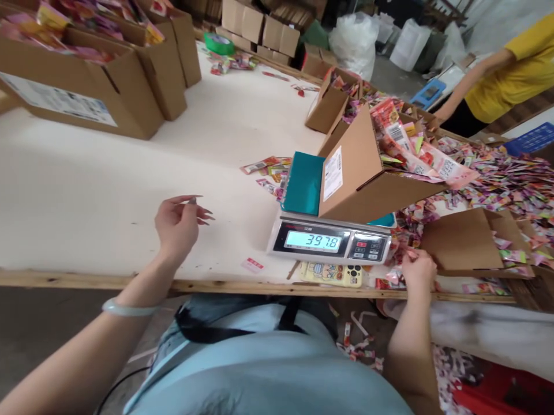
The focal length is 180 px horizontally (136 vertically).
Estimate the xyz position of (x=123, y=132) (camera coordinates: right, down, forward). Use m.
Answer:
(-0.325, -0.220, 0.493)

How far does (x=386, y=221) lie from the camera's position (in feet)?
1.218

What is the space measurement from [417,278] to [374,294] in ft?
0.342

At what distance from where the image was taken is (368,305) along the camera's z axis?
0.976 meters

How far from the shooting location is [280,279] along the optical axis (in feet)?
1.288

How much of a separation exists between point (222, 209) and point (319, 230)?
238 millimetres

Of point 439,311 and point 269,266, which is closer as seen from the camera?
point 269,266

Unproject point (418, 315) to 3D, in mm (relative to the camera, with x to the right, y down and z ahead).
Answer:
(271, 280, 306)

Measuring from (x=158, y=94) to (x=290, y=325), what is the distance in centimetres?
69.0

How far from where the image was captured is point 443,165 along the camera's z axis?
187mm

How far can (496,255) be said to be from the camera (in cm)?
28.6

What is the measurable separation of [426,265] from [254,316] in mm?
370

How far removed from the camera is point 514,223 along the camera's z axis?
0.343 metres

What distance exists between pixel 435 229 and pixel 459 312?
52.1 cm

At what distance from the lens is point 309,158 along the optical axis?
1.411ft

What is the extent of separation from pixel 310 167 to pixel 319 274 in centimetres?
31.9

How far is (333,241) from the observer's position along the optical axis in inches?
14.78

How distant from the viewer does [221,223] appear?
453mm

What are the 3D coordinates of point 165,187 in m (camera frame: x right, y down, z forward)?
(-0.236, -0.060, 0.479)
